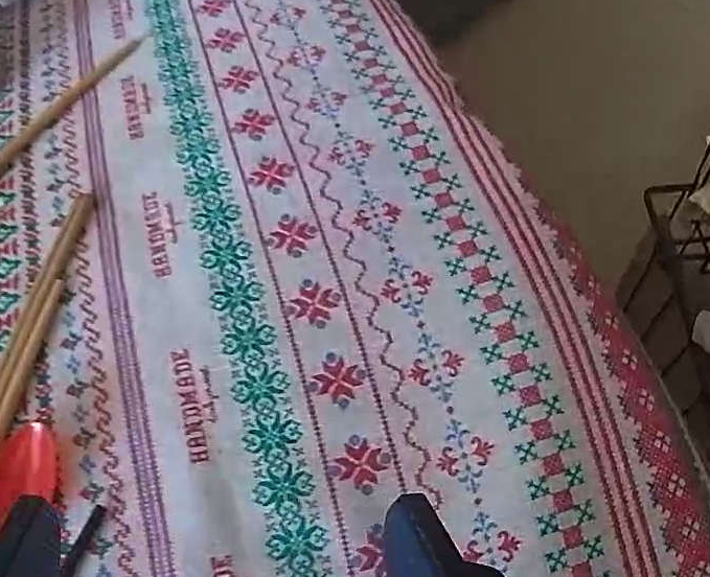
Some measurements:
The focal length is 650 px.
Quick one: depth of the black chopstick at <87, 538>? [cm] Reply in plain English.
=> Looks like 18.2 cm.
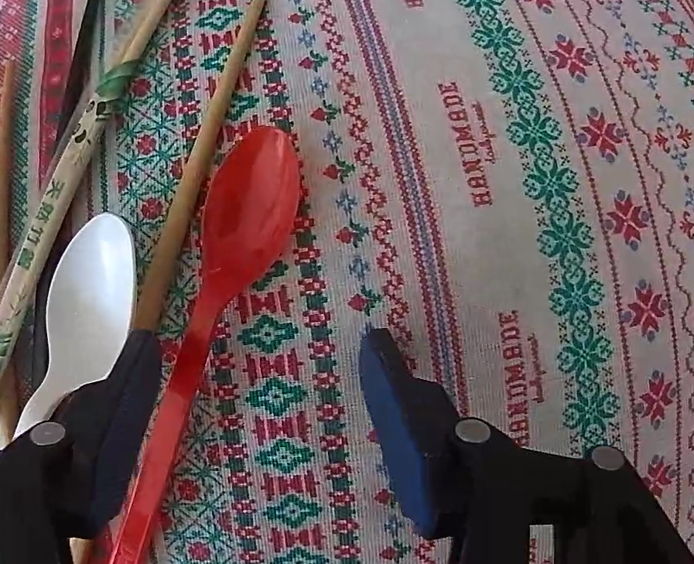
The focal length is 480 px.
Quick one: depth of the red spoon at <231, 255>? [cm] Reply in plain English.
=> Looks like 12.6 cm.
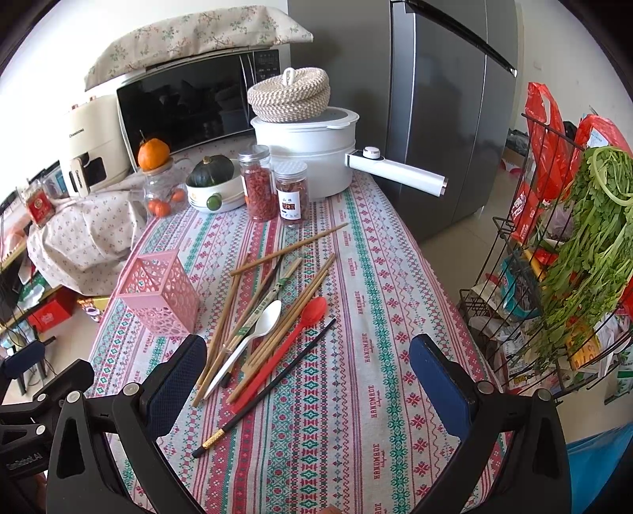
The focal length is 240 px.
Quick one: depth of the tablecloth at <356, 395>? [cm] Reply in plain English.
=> Looks like 24.0 cm.
